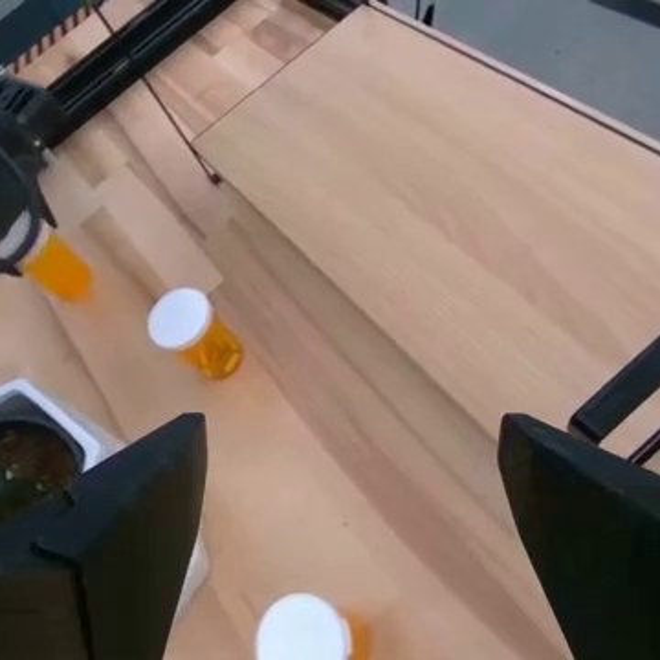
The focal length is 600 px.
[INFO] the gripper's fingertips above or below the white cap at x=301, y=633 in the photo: Above.
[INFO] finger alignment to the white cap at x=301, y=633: Left by 1 centimetre / down by 18 centimetres.
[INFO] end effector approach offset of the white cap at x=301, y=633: 12 centimetres.
